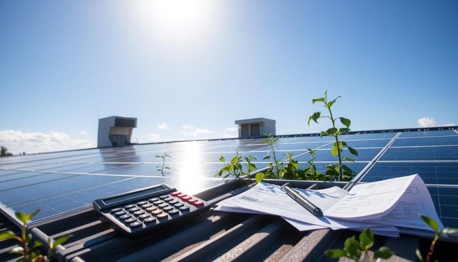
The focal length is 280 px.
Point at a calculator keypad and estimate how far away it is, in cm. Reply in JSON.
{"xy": [155, 210], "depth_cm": 42.2}
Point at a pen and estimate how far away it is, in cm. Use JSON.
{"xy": [303, 201], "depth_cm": 43.9}
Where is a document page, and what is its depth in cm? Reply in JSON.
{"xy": [289, 205], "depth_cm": 44.2}
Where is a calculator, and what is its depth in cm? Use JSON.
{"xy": [147, 208], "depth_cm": 43.0}
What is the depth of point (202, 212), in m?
0.438
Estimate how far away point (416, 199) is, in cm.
40.5
